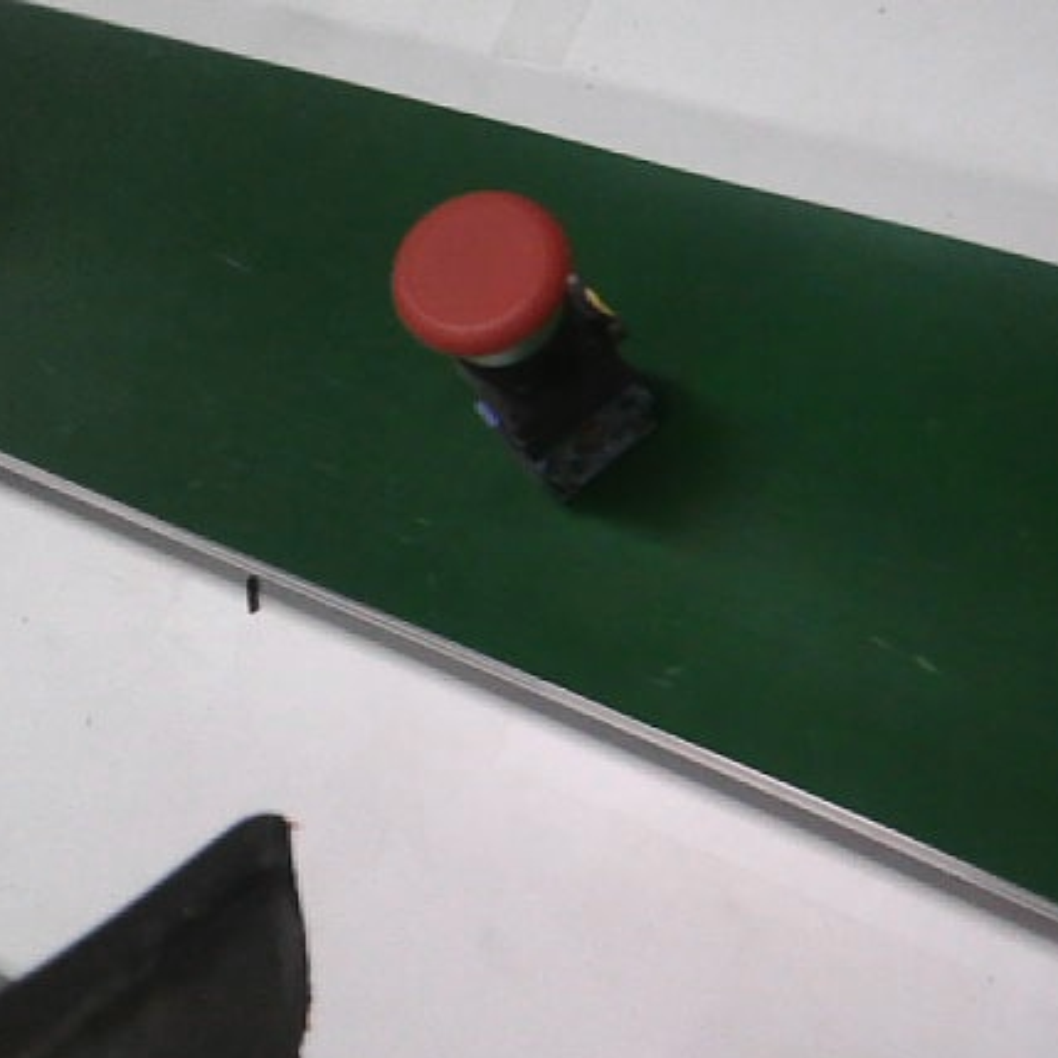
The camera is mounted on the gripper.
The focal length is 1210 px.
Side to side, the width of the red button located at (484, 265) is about 3.5 cm.
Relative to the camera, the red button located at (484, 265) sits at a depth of 23.7 cm.
